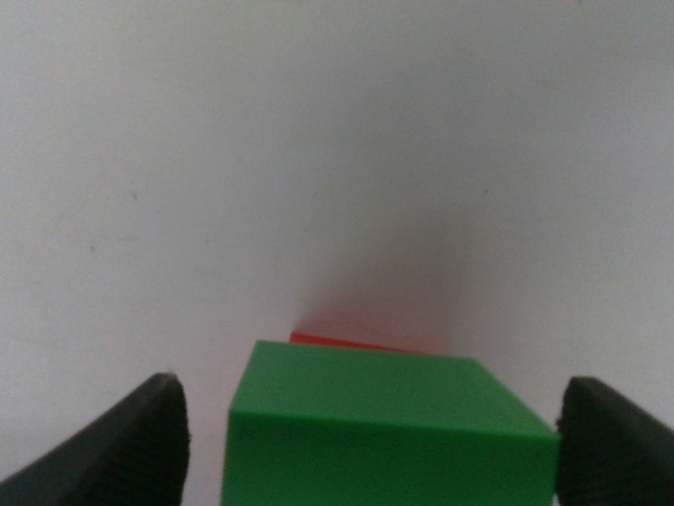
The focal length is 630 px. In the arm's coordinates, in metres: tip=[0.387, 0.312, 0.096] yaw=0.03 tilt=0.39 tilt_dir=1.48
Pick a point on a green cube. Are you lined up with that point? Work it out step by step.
Green cube: at (388, 430)
Where the gripper would land: (366, 427)
Gap right in the image ≈ 0.000 m
Gap up in the image ≈ 0.005 m
Image right, in the arm's axes = (cos(yaw), sin(yaw)) = (cos(0.03), sin(0.03)) = (1.000, 0.030)
Image up, in the arm's axes = (-sin(yaw), cos(yaw)) = (-0.030, 1.000)
Move = gap right × image right + gap up × image up = 0.000 × (1.000, 0.030) + 0.005 × (-0.030, 1.000) = (0.000, 0.005) m
Goal = tip + move = (0.387, 0.312) + (0.000, 0.005) = (0.387, 0.317) m
Length of the move = √(0.000² + 0.005²) = 0.005 m
Lined up (within 0.02 m)? 0.005 < 0.02, so yes
